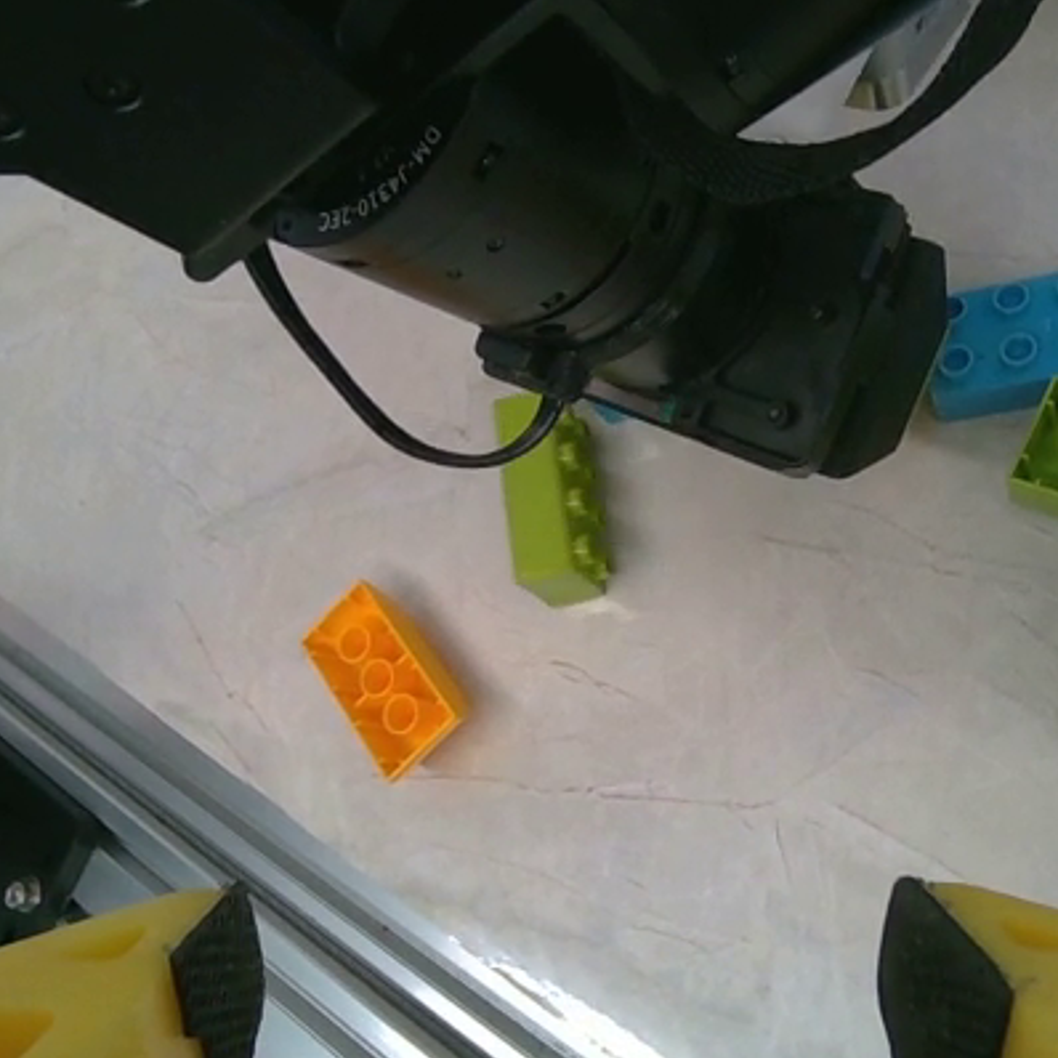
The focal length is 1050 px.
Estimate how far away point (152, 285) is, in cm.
48.7
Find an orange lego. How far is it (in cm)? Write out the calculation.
Location: (378, 676)
Edges: (344, 708), (427, 642)
Span in the image = √((427 − 344)² + (708 − 642)²) = 106 px
True span ≈ 3.6 cm
Distance from the camera = focal length × true span ÷ span in the image = 1050 × 3.6 ÷ 106 = 35.7 cm
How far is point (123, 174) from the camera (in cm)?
12.1
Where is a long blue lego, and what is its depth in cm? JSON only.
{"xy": [1056, 330], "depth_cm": 28.1}
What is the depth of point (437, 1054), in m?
0.32
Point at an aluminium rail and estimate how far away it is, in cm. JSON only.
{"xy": [245, 836], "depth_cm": 37.5}
